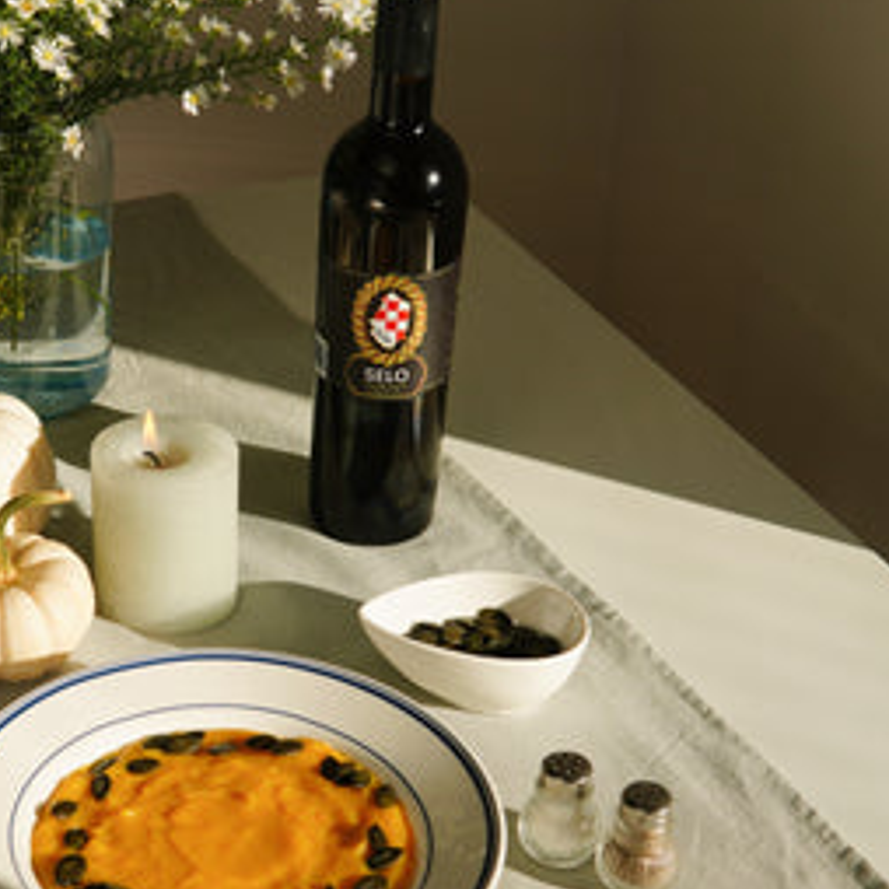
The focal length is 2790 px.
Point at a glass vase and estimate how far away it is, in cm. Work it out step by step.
Pixel: (19, 260)
Edge pixels: (5, 134), (36, 411)
Apparent size = √((36 − 5)² + (411 − 134)²) = 279 px
True size ≈ 13.2 cm
Distance from the camera = focal length × true size ÷ apparent size = 2790 × 13.2 ÷ 279 = 132.0 cm
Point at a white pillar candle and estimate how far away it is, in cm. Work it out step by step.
Pixel: (166, 523)
Edge pixels: (166, 418), (169, 631)
Apparent size = √((169 − 166)² + (631 − 418)²) = 213 px
True size ≈ 9.2 cm
Distance from the camera = focal length × true size ÷ apparent size = 2790 × 9.2 ÷ 213 = 120.5 cm
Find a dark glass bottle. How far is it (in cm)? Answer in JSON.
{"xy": [386, 274], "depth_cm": 118.3}
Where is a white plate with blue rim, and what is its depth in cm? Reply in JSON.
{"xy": [218, 701], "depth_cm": 114.6}
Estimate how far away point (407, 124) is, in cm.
116.6
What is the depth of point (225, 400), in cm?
140.9
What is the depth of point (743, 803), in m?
1.12
